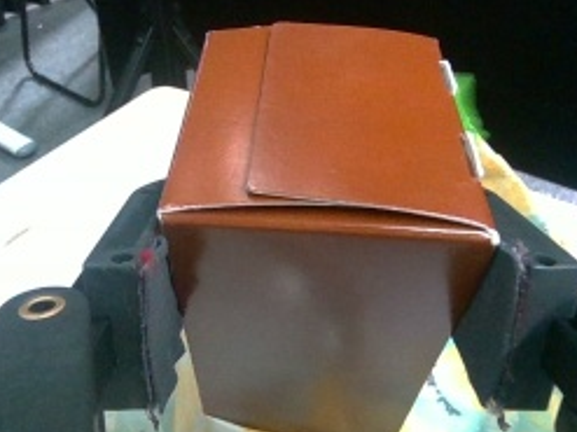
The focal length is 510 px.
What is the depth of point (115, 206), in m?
0.40
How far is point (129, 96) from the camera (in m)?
1.46
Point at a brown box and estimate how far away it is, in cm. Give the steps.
Pixel: (325, 216)
Opposite edges: (166, 185), (480, 275)
Apparent size = √((480 − 166)² + (275 − 185)²) = 327 px
Real size ≈ 5.3 cm
Depth = focal length × real size ÷ apparent size = 510 × 5.3 ÷ 327 = 8.3 cm
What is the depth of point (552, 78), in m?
1.04
